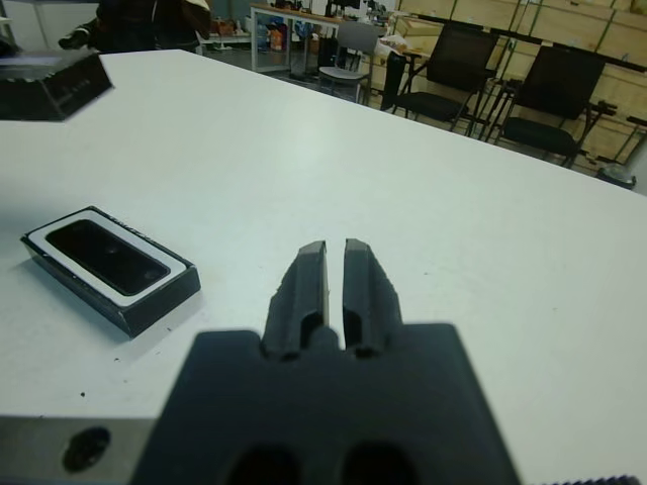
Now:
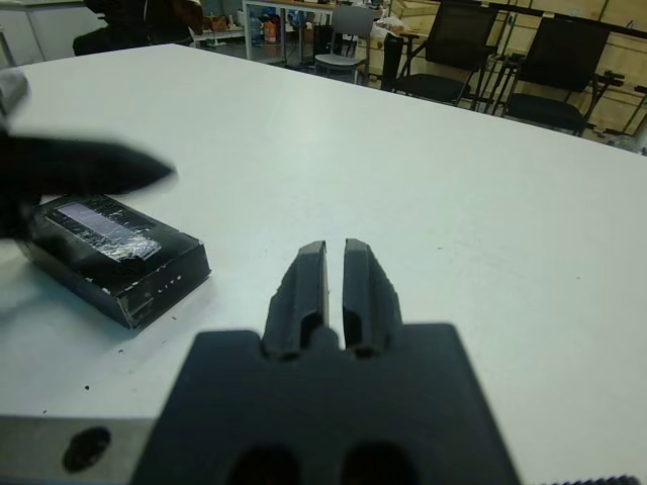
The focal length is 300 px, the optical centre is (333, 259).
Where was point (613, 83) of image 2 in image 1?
[606, 112]
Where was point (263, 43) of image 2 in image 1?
[268, 51]
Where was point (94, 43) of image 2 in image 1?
[102, 43]
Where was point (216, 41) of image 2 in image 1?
[223, 45]
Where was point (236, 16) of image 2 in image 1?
[243, 22]
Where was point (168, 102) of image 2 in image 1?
[173, 110]
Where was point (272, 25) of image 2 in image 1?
[279, 34]
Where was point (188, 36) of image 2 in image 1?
[195, 40]
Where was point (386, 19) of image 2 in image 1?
[390, 37]
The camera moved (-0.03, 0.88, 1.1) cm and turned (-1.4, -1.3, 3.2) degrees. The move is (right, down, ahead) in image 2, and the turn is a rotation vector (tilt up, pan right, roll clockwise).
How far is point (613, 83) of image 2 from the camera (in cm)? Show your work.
In image 1: (606, 112)
Lens distortion: too large to triangulate
Depth by eye: about 165.8 cm
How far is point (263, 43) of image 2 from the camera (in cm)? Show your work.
In image 1: (268, 51)
Lens distortion: small
Corrected for the turn = (268, 51) rotated by (1.4, 1.3, -3.2) degrees = (262, 45)
Disparity in y = 45 - 43 = 2 px, too small to triangulate
Depth by eye: about 359.3 cm
